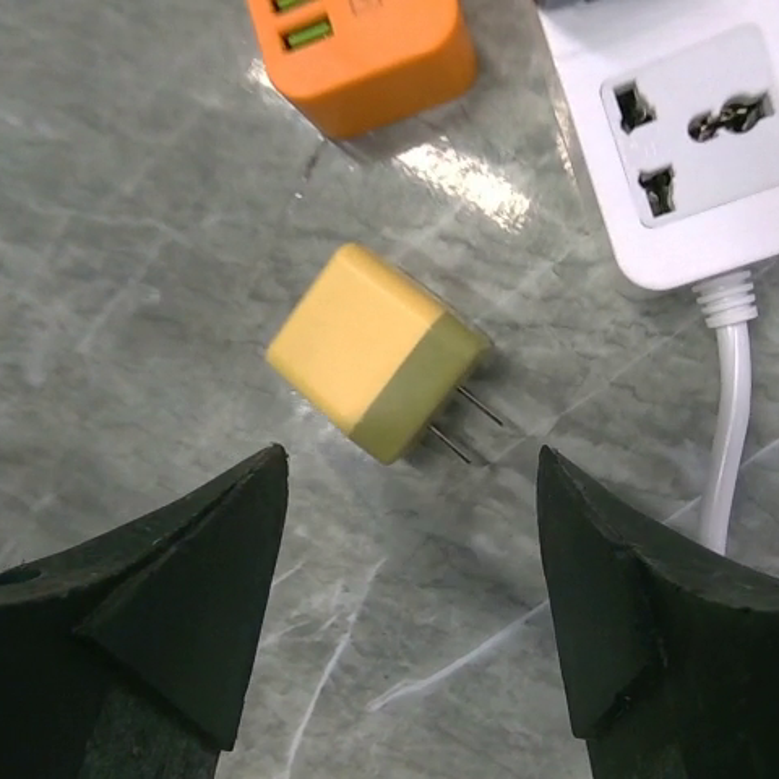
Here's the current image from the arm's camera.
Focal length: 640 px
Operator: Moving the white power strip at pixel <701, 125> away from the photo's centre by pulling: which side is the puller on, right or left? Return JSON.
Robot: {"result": "right"}
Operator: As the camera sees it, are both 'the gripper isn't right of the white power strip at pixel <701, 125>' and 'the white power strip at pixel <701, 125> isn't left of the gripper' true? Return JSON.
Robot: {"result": "yes"}
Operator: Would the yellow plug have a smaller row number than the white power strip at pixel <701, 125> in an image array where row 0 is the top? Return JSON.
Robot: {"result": "no"}
